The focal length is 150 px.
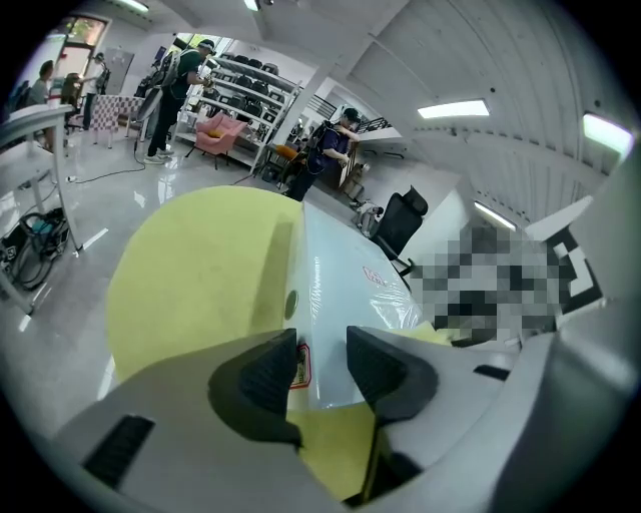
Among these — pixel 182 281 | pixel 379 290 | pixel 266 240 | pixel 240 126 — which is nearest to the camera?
pixel 182 281

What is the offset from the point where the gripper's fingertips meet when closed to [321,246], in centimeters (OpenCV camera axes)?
(-0.7, -6.3, 5.4)

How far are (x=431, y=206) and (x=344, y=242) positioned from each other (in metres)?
4.129

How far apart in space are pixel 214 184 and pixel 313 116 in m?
7.307

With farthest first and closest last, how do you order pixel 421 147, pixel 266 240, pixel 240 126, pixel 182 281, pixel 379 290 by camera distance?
pixel 421 147
pixel 240 126
pixel 266 240
pixel 379 290
pixel 182 281

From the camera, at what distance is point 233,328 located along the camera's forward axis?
0.118 meters

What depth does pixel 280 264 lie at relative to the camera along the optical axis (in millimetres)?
215

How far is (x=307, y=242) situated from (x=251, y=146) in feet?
12.612

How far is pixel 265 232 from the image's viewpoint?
24.8 cm

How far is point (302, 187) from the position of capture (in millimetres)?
2104

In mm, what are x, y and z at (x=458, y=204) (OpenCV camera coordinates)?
(3500, -1297, 2937)

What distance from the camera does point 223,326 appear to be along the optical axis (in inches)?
4.49

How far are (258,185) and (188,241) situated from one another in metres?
2.643

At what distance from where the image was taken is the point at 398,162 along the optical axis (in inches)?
172.49

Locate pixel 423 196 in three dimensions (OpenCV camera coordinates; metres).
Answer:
(2.692, -1.546, 3.360)

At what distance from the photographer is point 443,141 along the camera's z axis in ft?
6.962

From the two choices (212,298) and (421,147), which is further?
(421,147)

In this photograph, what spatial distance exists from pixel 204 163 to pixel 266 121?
1316 mm

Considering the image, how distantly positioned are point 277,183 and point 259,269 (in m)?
3.128

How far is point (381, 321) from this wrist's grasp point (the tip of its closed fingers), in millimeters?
62

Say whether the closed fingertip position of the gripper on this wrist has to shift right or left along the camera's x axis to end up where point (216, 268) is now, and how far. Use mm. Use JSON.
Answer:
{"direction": "left", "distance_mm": 122}

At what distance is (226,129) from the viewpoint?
1.872 m

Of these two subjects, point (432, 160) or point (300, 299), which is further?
point (432, 160)

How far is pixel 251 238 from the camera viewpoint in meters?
0.217

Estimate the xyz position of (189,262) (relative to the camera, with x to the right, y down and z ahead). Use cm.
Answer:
(-13.8, 0.6, 13.2)

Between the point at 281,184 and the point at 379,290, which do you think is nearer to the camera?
the point at 379,290
